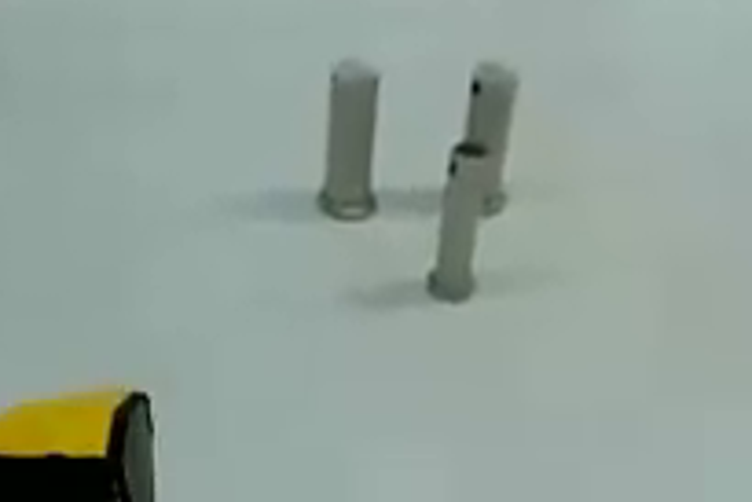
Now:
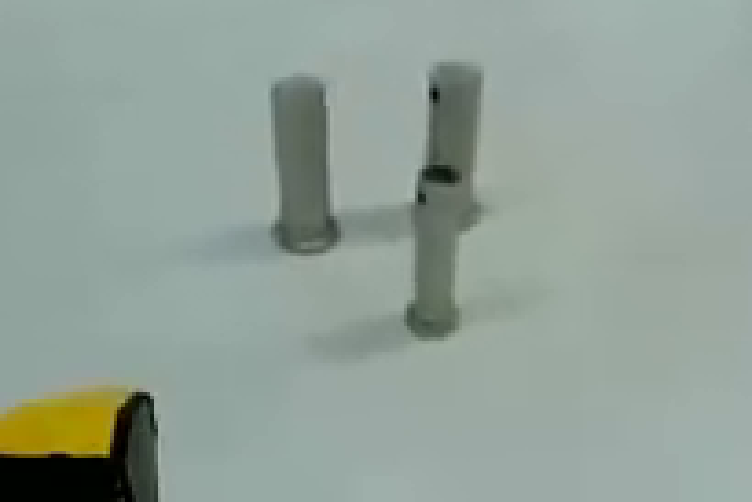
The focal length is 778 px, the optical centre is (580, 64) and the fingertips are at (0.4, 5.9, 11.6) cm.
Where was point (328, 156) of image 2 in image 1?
[374, 138]
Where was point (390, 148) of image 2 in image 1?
[431, 134]
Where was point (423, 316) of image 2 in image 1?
[444, 285]
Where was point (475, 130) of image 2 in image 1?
[508, 124]
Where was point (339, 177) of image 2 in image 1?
[381, 159]
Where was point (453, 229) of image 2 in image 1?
[475, 211]
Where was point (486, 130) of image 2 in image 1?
[517, 127]
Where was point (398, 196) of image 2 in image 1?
[434, 180]
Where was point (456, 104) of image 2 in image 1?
[494, 99]
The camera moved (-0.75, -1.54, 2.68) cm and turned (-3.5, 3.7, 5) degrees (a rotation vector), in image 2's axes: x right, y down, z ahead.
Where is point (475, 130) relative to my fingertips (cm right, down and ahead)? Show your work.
In image 1: (508, 124)
Lens distortion: small
With the camera's turn undone = (508, 124) rotated by (3.5, -3.7, -5) degrees = (461, 85)
Shift in y = 85 - 130 = -45 px
Pixels from centre = 85 - 64 = 21 px
Depth = (focal length * move down - pixels from centre * move ahead) / shift = (778 * (-1.54) - 21 * 2.68) / (-45) = (-1198.12 - 56.28) / (-45) = -1254.4 / (-45) = 27.9 cm
Right of the camera = (x - centre x) * depth / focal length = (475 - 580) * 27.9 / 778 = -3.8 cm
Down from the camera = (y - centre y) * depth / focal length = (130 - 64) * 27.9 / 778 = 2.4 cm
Offset = (right, down, depth) - fingertips = (-3.8, 2.4, 27.9) - (0.4, 5.9, 11.6) = (-4.2, -3.5, 16.3) cm
Would the fingertips close on that exact spot? no
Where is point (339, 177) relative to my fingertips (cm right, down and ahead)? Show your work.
In image 1: (381, 159)
Lens distortion: small
With the camera's turn undone = (381, 159) rotated by (3.5, -3.7, -5) degrees = (335, 132)
Shift in y = 132 - 177 = -45 px
Pixels from centre = 132 - 64 = 68 px
Depth = (focal length * move down - pixels from centre * move ahead) / shift = (778 * (-1.54) - 68 * 2.68) / (-45) = (-1198.12 - 182.24) / (-45) = -1380.36 / (-45) = 30.7 cm
Right of the camera ≈ -9.9 cm
Down from the camera ≈ 4.7 cm
Offset = (right, down, depth) - fingertips = (-9.9, 4.7, 30.7) - (0.4, 5.9, 11.6) = (-10.3, -1.2, 19.1) cm
Would the fingertips close on that exact spot? no
